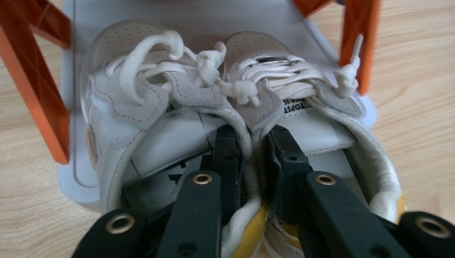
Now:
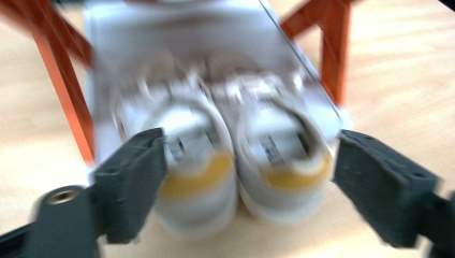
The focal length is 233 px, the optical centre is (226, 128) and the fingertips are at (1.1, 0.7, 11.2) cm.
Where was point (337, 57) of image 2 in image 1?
[363, 34]
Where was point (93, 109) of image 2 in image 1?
[71, 97]
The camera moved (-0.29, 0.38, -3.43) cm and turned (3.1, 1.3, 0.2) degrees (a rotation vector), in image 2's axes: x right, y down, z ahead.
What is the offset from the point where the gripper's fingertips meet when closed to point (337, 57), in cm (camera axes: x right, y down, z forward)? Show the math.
In image 1: (363, 34)
Lens distortion: small
With the camera's turn undone = (363, 34) rotated by (-3.1, -1.3, -0.2) degrees = (353, 49)
Disparity in x = 353 - 337 = 16 px
Pixels from centre = 353 - 226 = 127 px
Depth = (focal length × move right - pixels from centre × move ahead) / disparity = (233 × (-0.29) - 127 × (-3.43)) / 16 = (-67.57 - (-435.61)) / 16 = 368.04 / 16 = 23.0 cm
Right of the camera ≈ 11.1 cm
Down from the camera ≈ -7.1 cm
From the fingertips = (right, down, depth) - fingertips = (11.1, -7.1, 23.0) - (1.1, 0.7, 11.2) = (10.0, -7.8, 11.8) cm
Would closing now pinch that exact spot? no
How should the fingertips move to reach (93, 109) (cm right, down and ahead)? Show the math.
In image 1: (71, 97)
Lens distortion: small
With the camera's turn undone = (71, 97) rotated by (-3.1, -1.3, -0.2) degrees = (64, 110)
Disparity in x = 64 - 93 = -29 px
Pixels from centre = 64 - 226 = -162 px
Depth = (focal length × move right - pixels from centre × move ahead) / disparity = (233 × (-0.29) - (-162) × (-3.43)) / (-29) = (-67.57 - 555.66) / (-29) = -623.23 / (-29) = 21.5 cm
Right of the camera = (x - centre x) × depth / focal length = (93 - 226) × 21.5 / 233 = -12.3 cm
Down from the camera = (y - centre y) × depth / focal length = (109 - 128) × 21.5 / 233 = -1.8 cm
From the fingertips = (right, down, depth) - fingertips = (-12.3, -1.8, 21.5) - (1.1, 0.7, 11.2) = (-13.4, -2.5, 10.3) cm
Would closing now pinch that exact spot? no
